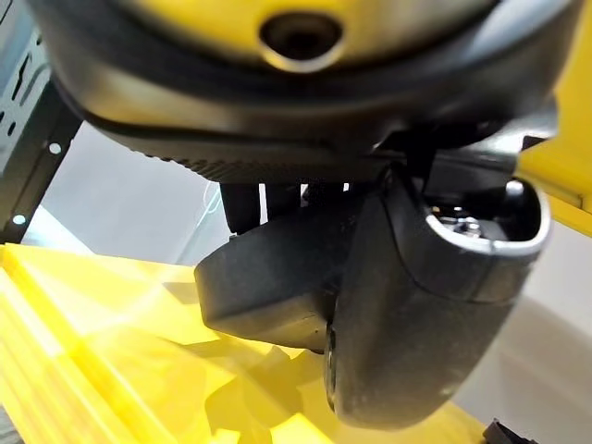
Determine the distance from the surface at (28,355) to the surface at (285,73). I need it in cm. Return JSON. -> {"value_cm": 15.3}
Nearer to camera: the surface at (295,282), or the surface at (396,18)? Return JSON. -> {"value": "surface at (396,18)"}
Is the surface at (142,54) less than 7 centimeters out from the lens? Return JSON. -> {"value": true}
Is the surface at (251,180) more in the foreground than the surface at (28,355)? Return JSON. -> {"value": true}
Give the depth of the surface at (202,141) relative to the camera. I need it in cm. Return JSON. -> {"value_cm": 5.8}
